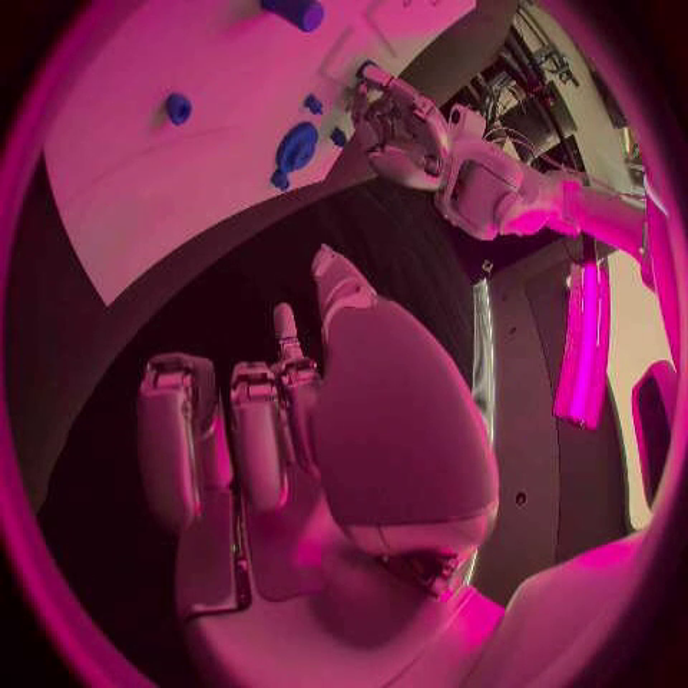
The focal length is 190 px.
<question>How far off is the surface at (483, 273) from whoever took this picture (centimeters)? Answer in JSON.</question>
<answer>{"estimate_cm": 230.5}</answer>
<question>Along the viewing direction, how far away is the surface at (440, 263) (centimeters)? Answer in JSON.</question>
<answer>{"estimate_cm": 176.8}</answer>
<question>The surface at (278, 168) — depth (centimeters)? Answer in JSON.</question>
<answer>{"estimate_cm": 21.1}</answer>
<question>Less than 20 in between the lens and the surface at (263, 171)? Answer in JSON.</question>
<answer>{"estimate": true}</answer>
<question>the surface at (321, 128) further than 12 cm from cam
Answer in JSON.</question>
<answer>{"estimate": true}</answer>
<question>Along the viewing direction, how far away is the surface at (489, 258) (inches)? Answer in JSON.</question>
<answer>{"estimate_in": 85.6}</answer>
